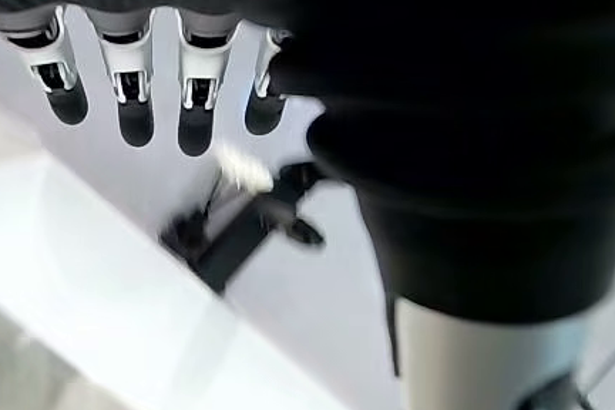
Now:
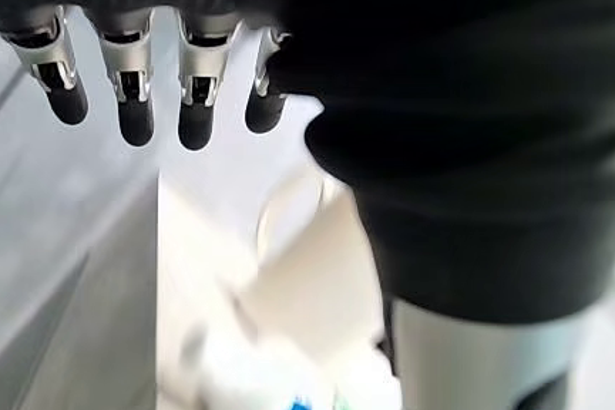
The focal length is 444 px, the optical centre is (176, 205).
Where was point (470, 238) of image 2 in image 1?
on the gripper
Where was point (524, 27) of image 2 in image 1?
on the gripper
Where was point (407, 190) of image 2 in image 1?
on the gripper
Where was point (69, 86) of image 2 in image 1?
on the gripper
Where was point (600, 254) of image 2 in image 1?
on the gripper
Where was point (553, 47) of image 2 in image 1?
on the gripper
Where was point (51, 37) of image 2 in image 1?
on the gripper
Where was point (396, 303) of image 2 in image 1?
on the gripper
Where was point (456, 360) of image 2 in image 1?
on the gripper
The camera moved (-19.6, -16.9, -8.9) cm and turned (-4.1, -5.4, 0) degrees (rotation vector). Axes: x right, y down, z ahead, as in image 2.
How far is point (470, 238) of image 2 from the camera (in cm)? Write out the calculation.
In image 1: it moves with the camera, so can't triangulate
Depth ≈ 5.6 cm
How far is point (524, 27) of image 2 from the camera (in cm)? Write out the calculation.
In image 1: it moves with the camera, so can't triangulate
Depth ≈ 4.4 cm
